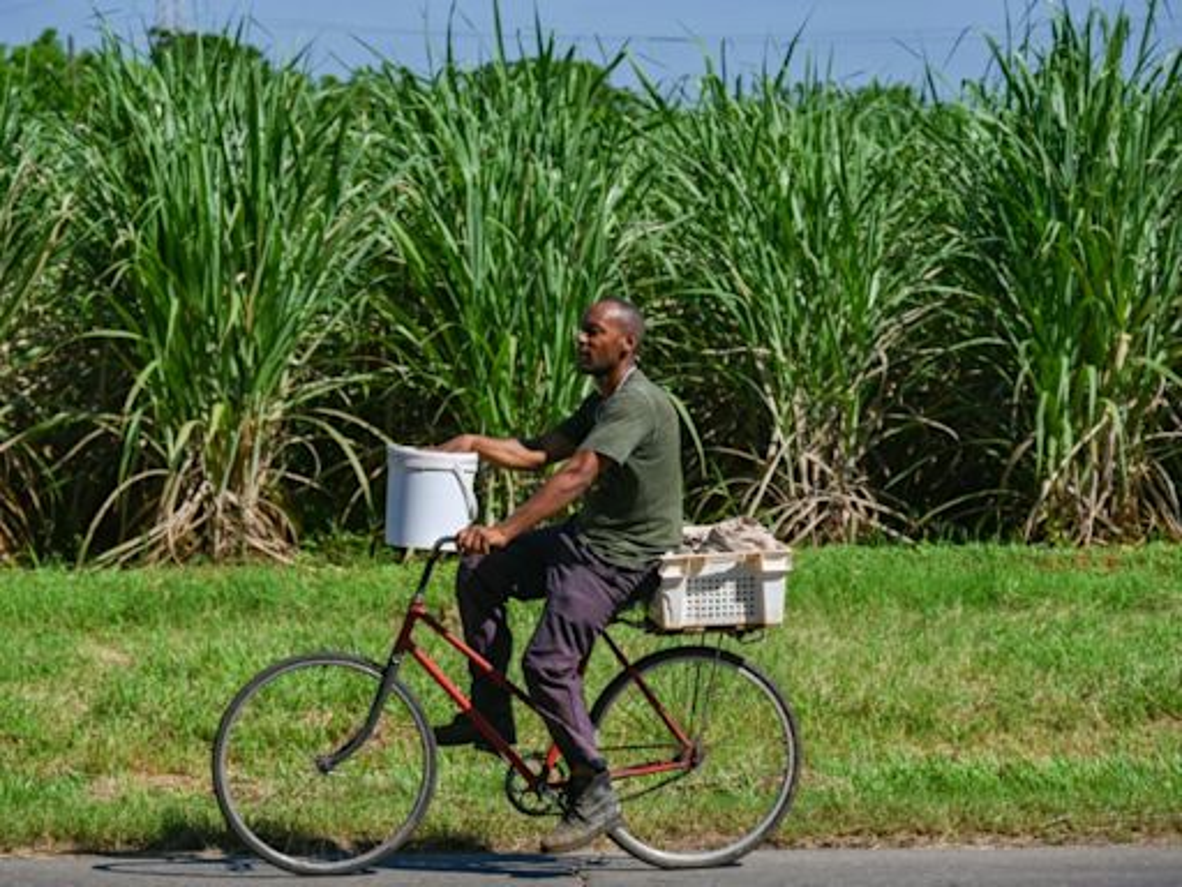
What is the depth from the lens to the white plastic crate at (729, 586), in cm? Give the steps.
Edge pixels: (652, 596), (787, 591)
True size parallel to the image plane ≈ 37.6 cm
Size in pixels = √((787 - 652)² + (596 - 591)²) = 135 px
Focal length ≈ 5200 px
Depth = focal length × true size / size in pixels = 5200 × 37.6 / 135 = 1448.3 cm
